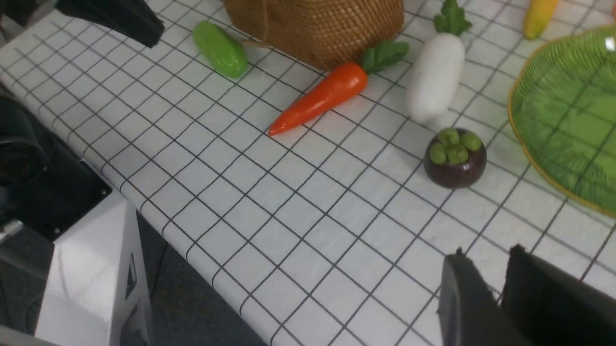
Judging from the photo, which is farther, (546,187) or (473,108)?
(473,108)

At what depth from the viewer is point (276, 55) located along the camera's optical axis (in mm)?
650

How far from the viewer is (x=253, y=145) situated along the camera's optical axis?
1.867 feet

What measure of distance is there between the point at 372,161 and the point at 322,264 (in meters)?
0.14

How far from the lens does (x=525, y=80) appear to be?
507 millimetres

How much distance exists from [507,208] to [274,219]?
254mm

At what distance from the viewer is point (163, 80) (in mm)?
671

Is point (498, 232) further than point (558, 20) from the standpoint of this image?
No

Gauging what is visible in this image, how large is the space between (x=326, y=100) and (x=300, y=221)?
0.16 m

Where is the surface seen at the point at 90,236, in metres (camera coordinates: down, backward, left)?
(0.070, -0.552, 0.286)

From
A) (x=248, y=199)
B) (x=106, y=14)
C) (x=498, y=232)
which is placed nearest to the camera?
(x=106, y=14)

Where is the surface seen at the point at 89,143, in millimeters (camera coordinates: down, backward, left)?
(-53, -626, 325)

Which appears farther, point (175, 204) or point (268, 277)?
point (175, 204)

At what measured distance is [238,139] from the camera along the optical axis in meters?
0.58

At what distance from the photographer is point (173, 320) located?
1.28 metres

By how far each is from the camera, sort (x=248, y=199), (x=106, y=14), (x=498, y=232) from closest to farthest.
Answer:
(x=106, y=14)
(x=498, y=232)
(x=248, y=199)

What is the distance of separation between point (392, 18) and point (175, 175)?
0.36 meters

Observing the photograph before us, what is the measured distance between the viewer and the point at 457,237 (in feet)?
1.49

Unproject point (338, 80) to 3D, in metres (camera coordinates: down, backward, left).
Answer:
(-0.126, -0.548, -0.026)

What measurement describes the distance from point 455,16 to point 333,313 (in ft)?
1.35

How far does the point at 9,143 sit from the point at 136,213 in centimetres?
17.7

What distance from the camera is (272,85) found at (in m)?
0.62

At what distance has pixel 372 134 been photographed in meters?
0.54
